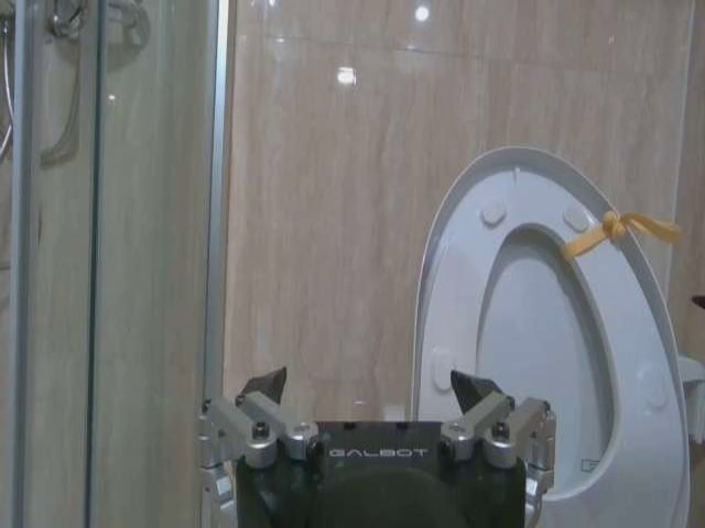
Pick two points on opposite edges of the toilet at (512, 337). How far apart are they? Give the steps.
Actual size: about 36.3 cm
Edges: (415, 337), (673, 337)
Size in pixels = 673 - 415 = 258 px
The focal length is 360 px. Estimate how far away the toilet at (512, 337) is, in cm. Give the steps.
Distance from the camera = focal length * actual size / size in pixels = 360 * 36.3 / 258 = 50.7 cm
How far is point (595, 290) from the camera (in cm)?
52.2
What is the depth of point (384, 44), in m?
0.822
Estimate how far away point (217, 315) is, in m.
0.800
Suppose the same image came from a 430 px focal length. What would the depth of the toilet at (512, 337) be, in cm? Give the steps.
Distance from the camera = focal length * actual size / size in pixels = 430 * 36.3 / 258 = 60.5 cm
